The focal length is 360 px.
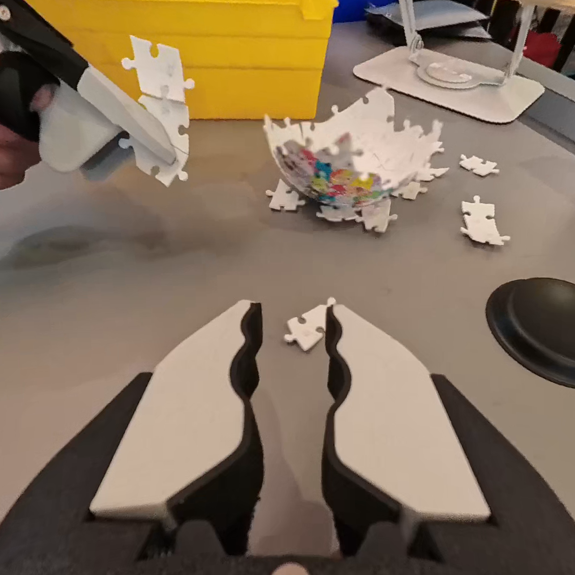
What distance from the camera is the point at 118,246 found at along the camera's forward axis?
0.284 meters

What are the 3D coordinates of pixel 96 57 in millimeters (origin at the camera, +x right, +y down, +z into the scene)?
(-177, -209, 377)

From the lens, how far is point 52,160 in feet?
0.722

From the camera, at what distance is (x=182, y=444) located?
0.070 metres

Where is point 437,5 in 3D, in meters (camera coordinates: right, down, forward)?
(0.252, -0.459, 0.672)

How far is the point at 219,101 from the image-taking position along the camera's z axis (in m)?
0.417

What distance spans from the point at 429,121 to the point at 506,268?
247 millimetres

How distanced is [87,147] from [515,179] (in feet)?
1.211

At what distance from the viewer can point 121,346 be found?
8.64 inches

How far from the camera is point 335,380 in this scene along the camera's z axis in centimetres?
9.9

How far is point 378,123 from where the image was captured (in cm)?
31.1

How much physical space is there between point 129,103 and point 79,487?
0.212m

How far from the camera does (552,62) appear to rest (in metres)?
2.296

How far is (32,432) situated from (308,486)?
5.69 inches

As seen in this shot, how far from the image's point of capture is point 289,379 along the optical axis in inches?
8.12

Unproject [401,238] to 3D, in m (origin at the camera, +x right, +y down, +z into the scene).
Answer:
(0.094, -0.036, 0.301)
